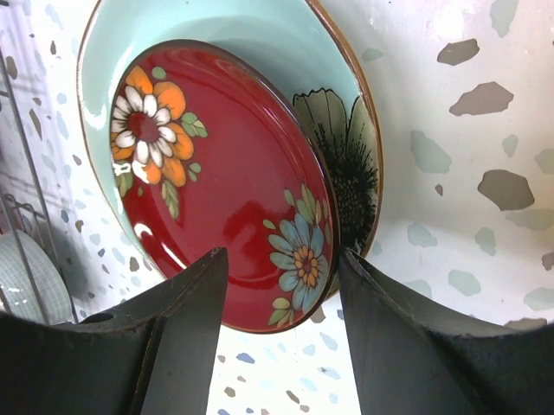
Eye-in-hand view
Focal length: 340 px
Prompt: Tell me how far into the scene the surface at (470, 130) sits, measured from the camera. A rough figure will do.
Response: Roughly 136 millimeters.

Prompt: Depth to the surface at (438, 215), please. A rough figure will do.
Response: Roughly 156 millimeters.

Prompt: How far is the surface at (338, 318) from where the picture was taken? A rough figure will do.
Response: It's about 212 millimeters away.

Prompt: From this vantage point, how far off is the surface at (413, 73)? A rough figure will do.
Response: 138 millimeters from the camera.

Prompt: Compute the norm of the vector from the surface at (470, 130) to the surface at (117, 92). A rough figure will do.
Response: About 177 millimeters, straight-line.

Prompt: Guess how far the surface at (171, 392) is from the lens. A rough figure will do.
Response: 77 millimeters or so.

